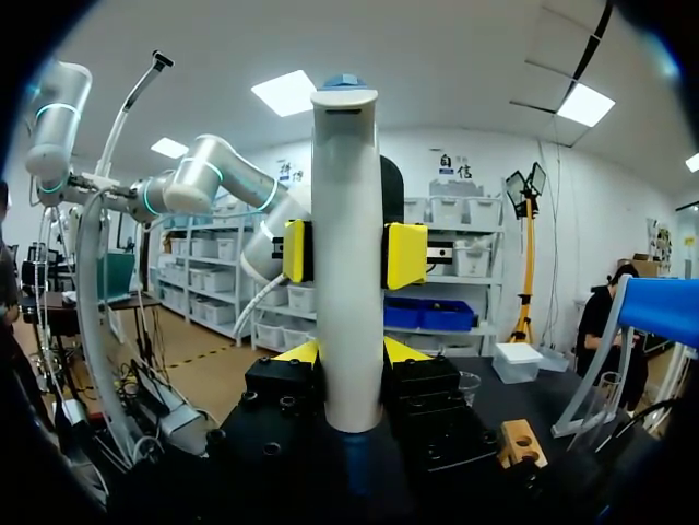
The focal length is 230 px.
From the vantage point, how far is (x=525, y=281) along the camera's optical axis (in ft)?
4.633

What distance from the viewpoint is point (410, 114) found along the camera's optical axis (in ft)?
7.001

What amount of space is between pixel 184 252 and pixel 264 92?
2509mm

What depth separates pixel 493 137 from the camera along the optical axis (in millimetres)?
2084

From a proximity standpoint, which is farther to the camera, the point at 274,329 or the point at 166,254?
the point at 166,254

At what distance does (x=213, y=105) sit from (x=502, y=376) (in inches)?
124.16

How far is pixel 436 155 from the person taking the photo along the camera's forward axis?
2.279 metres

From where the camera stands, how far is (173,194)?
38.2 centimetres

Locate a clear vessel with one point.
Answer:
(469, 385)

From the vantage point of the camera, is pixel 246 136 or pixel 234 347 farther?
pixel 246 136

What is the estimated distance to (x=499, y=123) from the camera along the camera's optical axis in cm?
189.0

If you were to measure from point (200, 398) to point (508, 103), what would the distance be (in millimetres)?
3652

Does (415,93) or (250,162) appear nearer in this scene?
(415,93)

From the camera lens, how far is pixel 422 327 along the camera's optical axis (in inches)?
66.57

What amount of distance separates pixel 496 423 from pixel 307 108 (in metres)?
2.720

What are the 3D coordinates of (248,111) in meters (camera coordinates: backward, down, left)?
(-2.094, -1.675, 1.227)

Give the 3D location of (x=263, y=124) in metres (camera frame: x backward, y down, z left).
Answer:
(-2.417, -1.655, 1.141)

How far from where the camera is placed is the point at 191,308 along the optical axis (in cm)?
267.8
